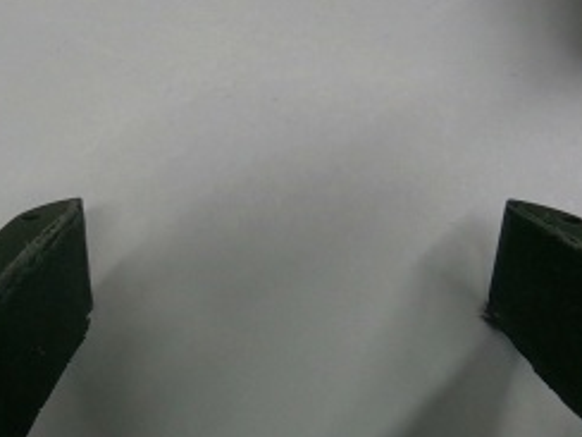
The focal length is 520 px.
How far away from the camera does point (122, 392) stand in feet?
0.331

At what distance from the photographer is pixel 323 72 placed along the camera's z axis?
136 mm

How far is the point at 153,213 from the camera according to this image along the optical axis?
0.116 m

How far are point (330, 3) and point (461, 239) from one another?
76mm

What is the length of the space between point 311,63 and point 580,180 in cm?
7.1

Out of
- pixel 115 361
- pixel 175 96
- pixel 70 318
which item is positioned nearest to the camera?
pixel 70 318

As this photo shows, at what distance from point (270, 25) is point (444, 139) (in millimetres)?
56

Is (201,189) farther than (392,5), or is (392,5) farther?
(392,5)

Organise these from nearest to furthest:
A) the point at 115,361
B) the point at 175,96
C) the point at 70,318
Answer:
the point at 70,318 → the point at 115,361 → the point at 175,96

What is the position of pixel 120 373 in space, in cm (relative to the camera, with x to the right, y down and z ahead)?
(-3.4, 3.1, 10.2)

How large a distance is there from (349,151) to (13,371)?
0.088 metres

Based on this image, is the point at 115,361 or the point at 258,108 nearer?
the point at 115,361

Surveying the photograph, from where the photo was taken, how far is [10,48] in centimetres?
13.2

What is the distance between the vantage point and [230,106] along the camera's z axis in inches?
5.11

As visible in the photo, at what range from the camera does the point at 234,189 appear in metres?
0.120

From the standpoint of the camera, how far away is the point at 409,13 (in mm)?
146

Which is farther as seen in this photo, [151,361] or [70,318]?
[151,361]

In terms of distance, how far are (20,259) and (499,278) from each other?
78 millimetres

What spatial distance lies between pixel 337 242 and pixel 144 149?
0.168ft

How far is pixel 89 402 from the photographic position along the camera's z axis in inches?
3.93

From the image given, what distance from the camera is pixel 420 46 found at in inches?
5.59

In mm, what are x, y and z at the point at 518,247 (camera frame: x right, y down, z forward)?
(37, 5, 89)

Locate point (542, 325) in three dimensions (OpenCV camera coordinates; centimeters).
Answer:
(3.9, 1.7, 8.5)
